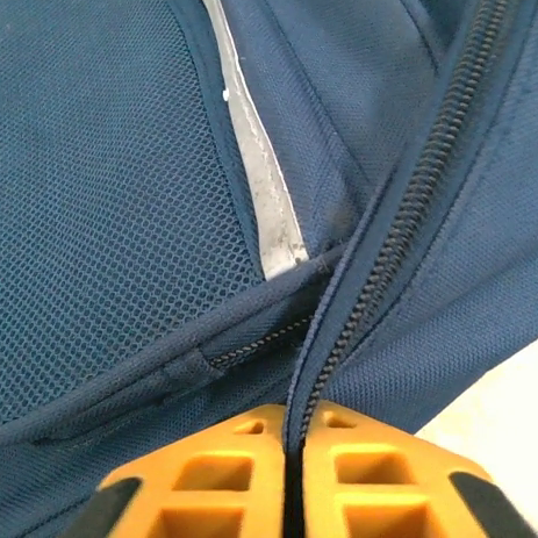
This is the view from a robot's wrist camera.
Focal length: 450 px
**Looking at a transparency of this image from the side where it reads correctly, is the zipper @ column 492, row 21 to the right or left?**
right

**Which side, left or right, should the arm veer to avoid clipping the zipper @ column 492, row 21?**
left

